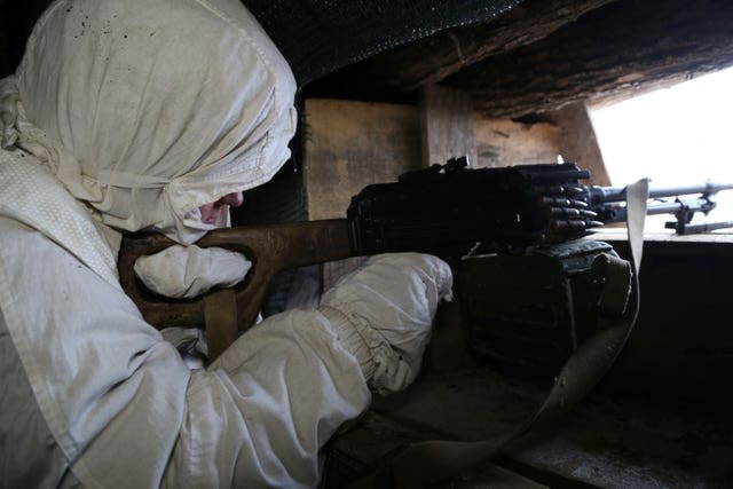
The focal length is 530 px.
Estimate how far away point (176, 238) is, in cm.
56.2
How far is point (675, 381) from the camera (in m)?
0.600
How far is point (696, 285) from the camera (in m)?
0.611
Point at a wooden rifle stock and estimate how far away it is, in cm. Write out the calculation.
Position in the image: (255, 283)
Edge pixels: (127, 294), (347, 237)
Span in pixels = √((347 - 127)² + (294 - 237)²) = 227 px
True span ≈ 27.0 cm
Distance = focal length · true span / span in pixels = 530 · 27.0 / 227 = 63.0 cm
